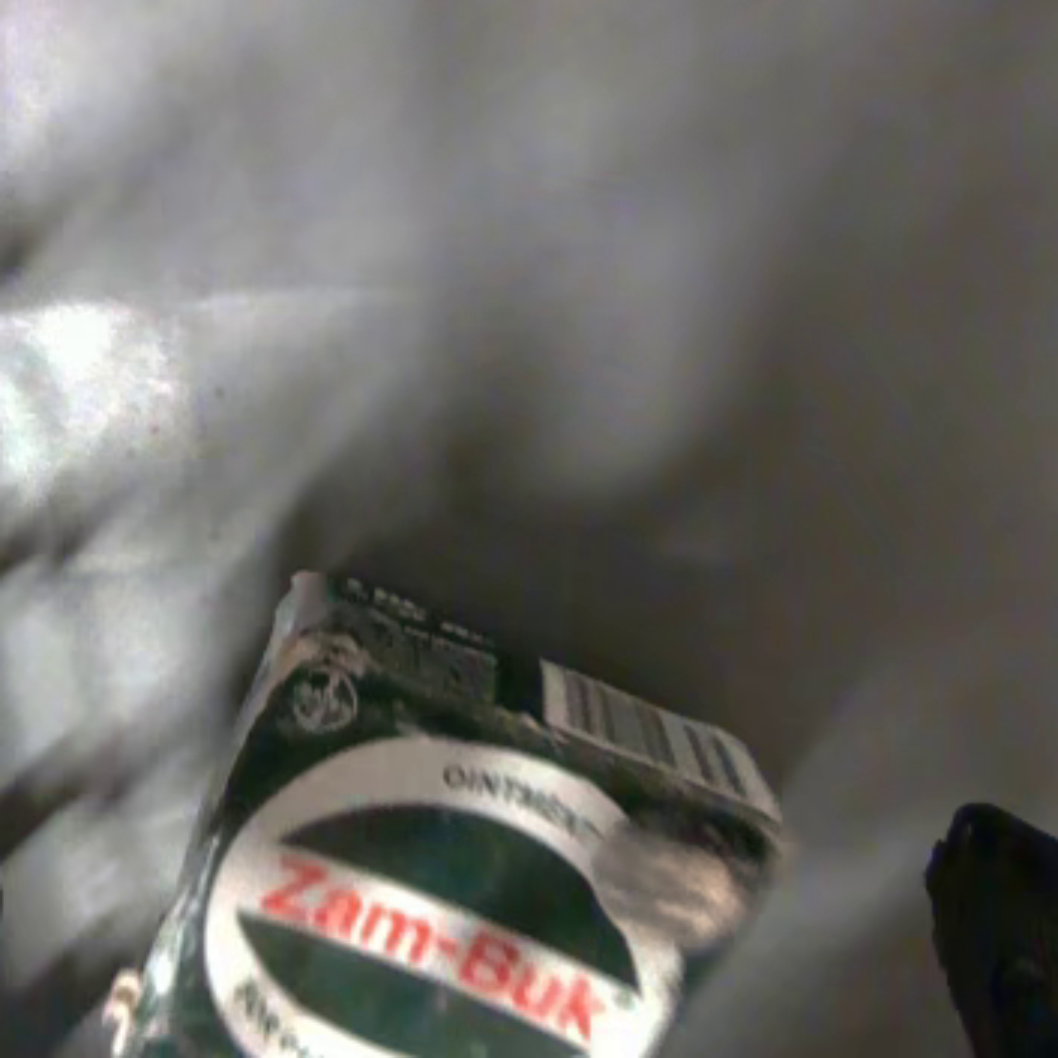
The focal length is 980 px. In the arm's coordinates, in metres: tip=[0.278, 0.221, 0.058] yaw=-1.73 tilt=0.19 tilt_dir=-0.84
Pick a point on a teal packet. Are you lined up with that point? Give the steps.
Teal packet: pixel (490, 837)
Going straight down, the gripper lands at: (435, 818)
Offset right in the picture ≈ 0.005 m
Offset up in the picture ≈ -0.002 m
Picture right, in the arm's axes = (cos(yaw), sin(yaw)) = (cos(-1.73), sin(-1.73)) = (-0.159, -0.987)
Picture up, in the arm's axes = (-sin(yaw), cos(yaw)) = (0.987, -0.159)
Move = offset right * picture right + offset up * picture up = 0.005 * (-0.159, -0.987) + (-0.002) * (0.987, -0.159) = (-0.003, -0.005) m
Target = tip + move = (0.278, 0.221) + (-0.003, -0.005) = (0.275, 0.216) m
Length of the move = sqrt((-0.003)^2 + (-0.005)^2) = 0.006 m
Lined up (within 0.02 m)? 0.006 < 0.02, so yes
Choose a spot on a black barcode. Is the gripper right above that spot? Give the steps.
Black barcode: pixel (597, 711)
Going straight down, the gripper lands at: (435, 818)
Offset right in the picture ≈ 0.022 m
Offset up in the picture ≈ 0.002 m
Picture right, in the arm's axes = (cos(yaw), sin(yaw)) = (cos(-1.73), sin(-1.73)) = (-0.159, -0.987)
Picture up, in the arm's axes = (-sin(yaw), cos(yaw)) = (0.987, -0.159)
Move = offset right * picture right + offset up * picture up = 0.022 * (-0.159, -0.987) + 0.002 * (0.987, -0.159) = (-0.002, -0.022) m
Target = tip + move = (0.278, 0.221) + (-0.002, -0.022) = (0.276, 0.199) m
Length of the move = sqrt((-0.002)^2 + (-0.022)^2) = 0.022 m
Lined up (within 0.02 m)? 0.022 >= 0.02, so no
